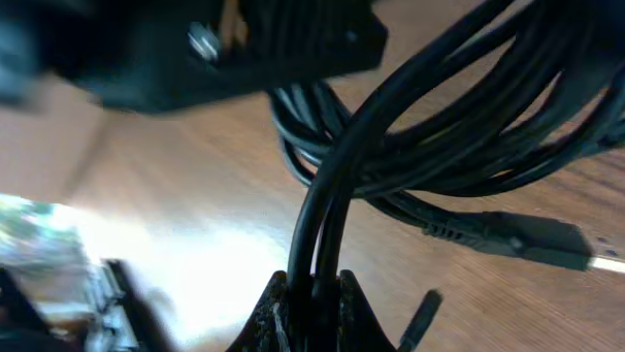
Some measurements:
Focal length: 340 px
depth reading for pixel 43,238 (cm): 224.8
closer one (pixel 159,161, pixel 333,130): pixel 333,130
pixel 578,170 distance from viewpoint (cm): 19.2
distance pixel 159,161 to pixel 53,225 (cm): 233.6
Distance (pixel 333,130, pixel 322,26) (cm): 3.4
